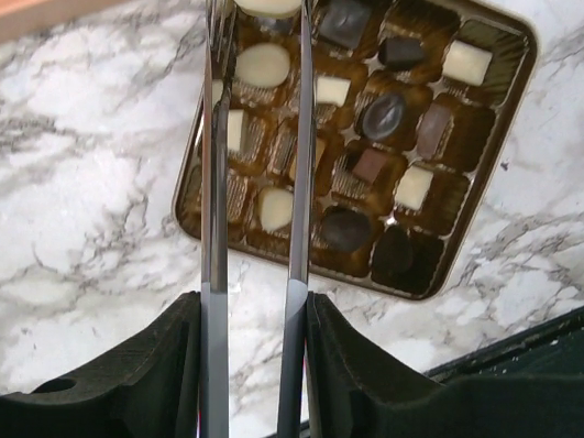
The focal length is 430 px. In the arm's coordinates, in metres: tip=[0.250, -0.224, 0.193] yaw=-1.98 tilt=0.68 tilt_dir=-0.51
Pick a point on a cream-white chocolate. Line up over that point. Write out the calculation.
Cream-white chocolate: pixel (465, 65)
Going straight down, the gripper lands at: (249, 237)
Error right in the image: about 0.146 m
Error up in the image: about 0.110 m
Image right, in the arm's axes = (cos(yaw), sin(yaw)) = (cos(-1.98), sin(-1.98)) = (-0.398, -0.917)
Image up, in the arm's axes = (-sin(yaw), cos(yaw)) = (0.917, -0.398)
Move = error right * image right + error up * image up = 0.146 * (-0.398, -0.917) + 0.110 * (0.917, -0.398) = (0.043, -0.178) m
New position = tip + move = (0.250, -0.224) + (0.043, -0.178) = (0.293, -0.402) m
Length of the move = sqrt(0.043^2 + (-0.178)^2) = 0.183 m
Lined up before moving (within 0.02 m)? 0.183 >= 0.02, so no
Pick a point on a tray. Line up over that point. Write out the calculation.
Tray: pixel (409, 8)
Going straight down, the gripper lands at: (249, 237)
Error right in the image: about 0.097 m
Error up in the image: about 0.136 m
Image right, in the arm's axes = (cos(yaw), sin(yaw)) = (cos(-1.98), sin(-1.98)) = (-0.398, -0.917)
Image up, in the arm's axes = (-sin(yaw), cos(yaw)) = (0.917, -0.398)
Move = error right * image right + error up * image up = 0.097 * (-0.398, -0.917) + 0.136 * (0.917, -0.398) = (0.086, -0.143) m
New position = tip + move = (0.250, -0.224) + (0.086, -0.143) = (0.336, -0.367) m
Length of the move = sqrt(0.086^2 + (-0.143)^2) = 0.167 m
Lined up before moving (within 0.02 m)? 0.167 >= 0.02, so no
